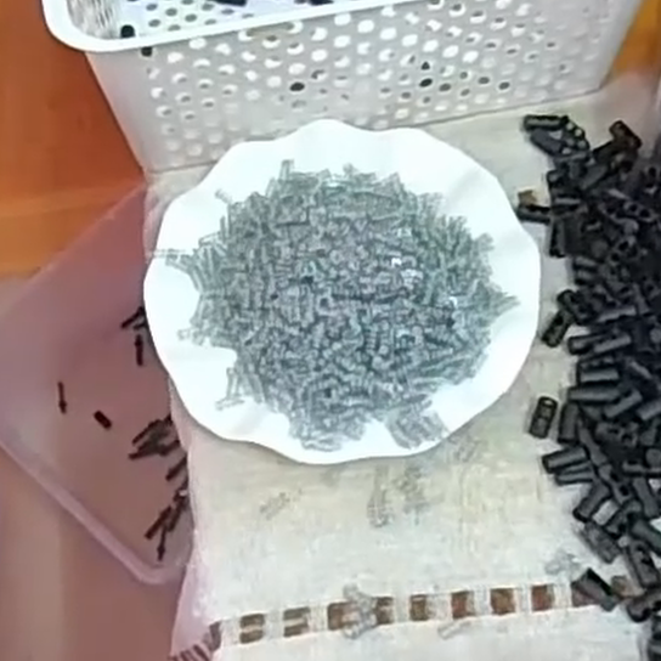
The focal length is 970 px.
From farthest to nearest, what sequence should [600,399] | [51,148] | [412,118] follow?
[51,148] > [412,118] > [600,399]

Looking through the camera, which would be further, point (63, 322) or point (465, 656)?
point (63, 322)

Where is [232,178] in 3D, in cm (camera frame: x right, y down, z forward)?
(-5.1, -8.0, 50.0)

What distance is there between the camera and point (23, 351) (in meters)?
0.978

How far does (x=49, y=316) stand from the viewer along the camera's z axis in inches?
38.61

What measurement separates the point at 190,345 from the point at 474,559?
160 millimetres

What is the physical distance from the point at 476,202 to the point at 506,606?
7.71 inches

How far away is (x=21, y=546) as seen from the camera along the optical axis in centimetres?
92.1

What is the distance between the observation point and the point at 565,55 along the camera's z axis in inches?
19.64

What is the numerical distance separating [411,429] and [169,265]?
14.3 cm

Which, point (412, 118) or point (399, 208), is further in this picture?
point (412, 118)

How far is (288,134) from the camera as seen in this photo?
505 millimetres

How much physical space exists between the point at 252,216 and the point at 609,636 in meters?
0.250

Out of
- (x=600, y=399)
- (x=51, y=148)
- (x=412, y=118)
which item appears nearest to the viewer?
(x=600, y=399)

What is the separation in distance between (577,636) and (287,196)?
24.2 cm

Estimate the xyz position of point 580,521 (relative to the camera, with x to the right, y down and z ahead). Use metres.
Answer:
(0.109, 0.083, 0.428)

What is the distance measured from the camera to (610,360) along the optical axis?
1.504ft

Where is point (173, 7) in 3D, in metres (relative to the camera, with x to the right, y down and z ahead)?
(-0.097, -0.198, 0.582)

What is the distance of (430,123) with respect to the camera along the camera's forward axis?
525 mm

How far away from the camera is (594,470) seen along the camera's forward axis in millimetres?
434

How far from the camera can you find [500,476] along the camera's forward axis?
17.25 inches

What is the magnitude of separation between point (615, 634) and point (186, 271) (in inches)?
9.87
